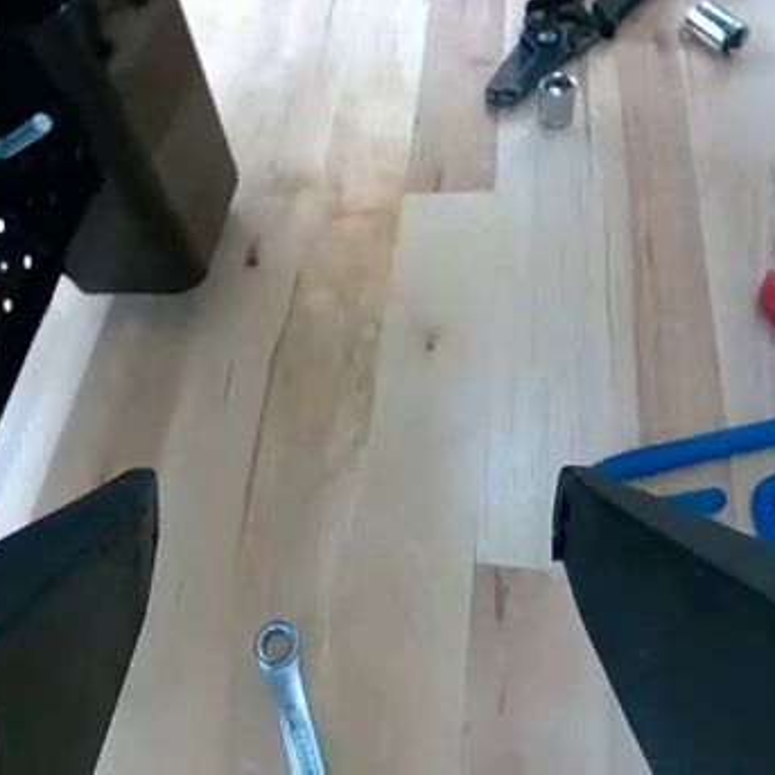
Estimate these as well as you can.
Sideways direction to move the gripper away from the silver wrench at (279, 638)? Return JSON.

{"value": "right"}

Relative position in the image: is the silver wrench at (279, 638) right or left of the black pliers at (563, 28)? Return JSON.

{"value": "left"}

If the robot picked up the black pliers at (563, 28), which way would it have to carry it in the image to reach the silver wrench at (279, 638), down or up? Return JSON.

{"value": "down"}

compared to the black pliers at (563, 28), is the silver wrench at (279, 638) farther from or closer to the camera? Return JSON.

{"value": "closer"}

